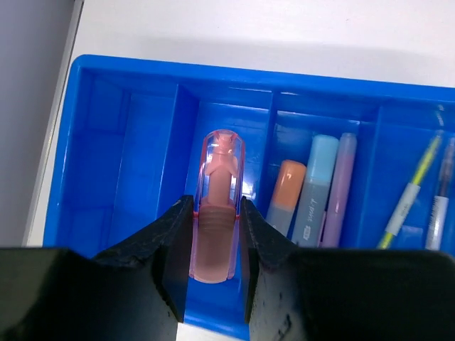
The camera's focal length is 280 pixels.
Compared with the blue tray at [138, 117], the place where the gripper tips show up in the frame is lower.
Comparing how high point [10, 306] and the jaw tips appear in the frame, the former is lower.
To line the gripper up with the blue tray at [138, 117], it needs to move 9.5 centimeters left.
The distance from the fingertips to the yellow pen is 19.9 centimeters.
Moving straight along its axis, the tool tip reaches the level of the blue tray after 16.2 centimeters.
